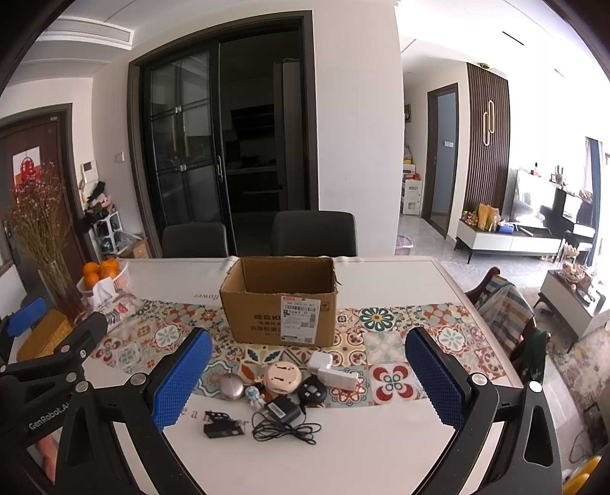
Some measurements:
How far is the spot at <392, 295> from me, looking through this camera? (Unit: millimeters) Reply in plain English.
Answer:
From the viewpoint of this photo, the spot at <392, 295> is 665 mm away.
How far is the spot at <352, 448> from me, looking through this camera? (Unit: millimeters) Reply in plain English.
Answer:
From the viewpoint of this photo, the spot at <352, 448> is 295 mm away.
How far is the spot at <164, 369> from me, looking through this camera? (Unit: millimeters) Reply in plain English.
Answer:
From the viewpoint of this photo, the spot at <164, 369> is 70 mm away.
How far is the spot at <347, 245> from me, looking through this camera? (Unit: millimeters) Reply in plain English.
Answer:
From the viewpoint of this photo, the spot at <347, 245> is 1015 mm away.
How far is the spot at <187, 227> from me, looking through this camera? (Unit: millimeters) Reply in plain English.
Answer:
From the viewpoint of this photo, the spot at <187, 227> is 962 mm away.
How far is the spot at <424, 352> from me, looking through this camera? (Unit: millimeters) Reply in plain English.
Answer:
From the viewpoint of this photo, the spot at <424, 352> is 86 mm away.
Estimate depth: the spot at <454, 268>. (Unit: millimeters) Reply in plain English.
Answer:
Looking through the camera, the spot at <454, 268> is about 2162 mm away.
